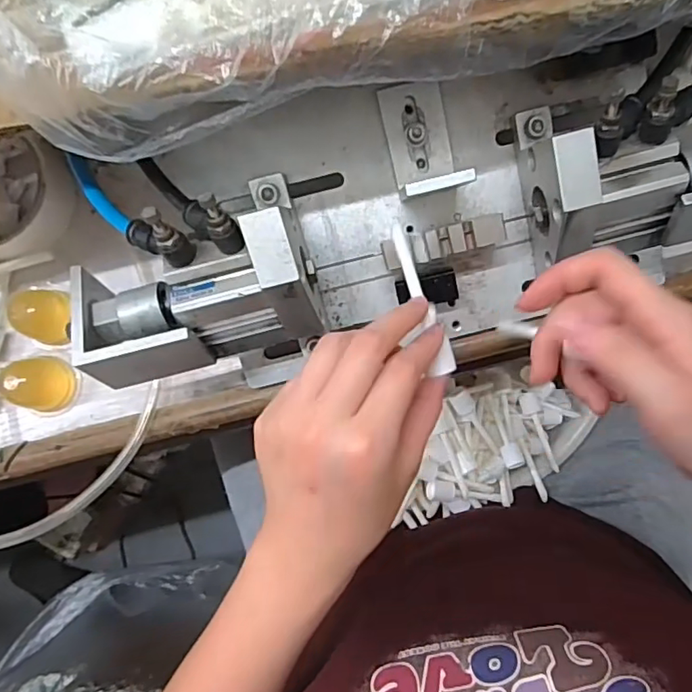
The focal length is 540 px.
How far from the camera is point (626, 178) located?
0.27 metres

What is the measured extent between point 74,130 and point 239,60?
0.256 ft

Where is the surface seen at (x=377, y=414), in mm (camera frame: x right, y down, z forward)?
(15, 30, 227)

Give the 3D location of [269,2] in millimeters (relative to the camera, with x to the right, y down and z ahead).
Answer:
(-27, -129, 221)

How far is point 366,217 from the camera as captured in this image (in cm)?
33.6

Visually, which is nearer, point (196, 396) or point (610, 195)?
point (610, 195)

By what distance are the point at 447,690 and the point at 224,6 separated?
292mm

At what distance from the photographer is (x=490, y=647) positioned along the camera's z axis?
23.2 cm

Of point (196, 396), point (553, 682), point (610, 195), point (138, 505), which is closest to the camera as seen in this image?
point (553, 682)

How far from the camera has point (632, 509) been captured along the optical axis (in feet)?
1.49

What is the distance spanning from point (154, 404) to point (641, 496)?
41.3 cm

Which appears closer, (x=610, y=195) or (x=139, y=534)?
(x=610, y=195)

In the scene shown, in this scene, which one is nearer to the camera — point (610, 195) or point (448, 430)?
point (610, 195)

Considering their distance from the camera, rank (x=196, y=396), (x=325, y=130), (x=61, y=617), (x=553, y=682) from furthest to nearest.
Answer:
(x=61, y=617), (x=196, y=396), (x=325, y=130), (x=553, y=682)

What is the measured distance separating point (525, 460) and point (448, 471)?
0.261 feet

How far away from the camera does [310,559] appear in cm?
24.4

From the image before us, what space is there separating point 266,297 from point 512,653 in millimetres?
205

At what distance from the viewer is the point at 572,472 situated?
19.67 inches

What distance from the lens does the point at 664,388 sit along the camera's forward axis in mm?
195

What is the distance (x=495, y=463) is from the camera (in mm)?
482

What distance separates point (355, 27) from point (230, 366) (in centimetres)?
22.7

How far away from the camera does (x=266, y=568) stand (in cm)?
26.0

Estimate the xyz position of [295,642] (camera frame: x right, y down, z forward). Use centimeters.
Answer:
(-2.3, 14.4, 25.5)
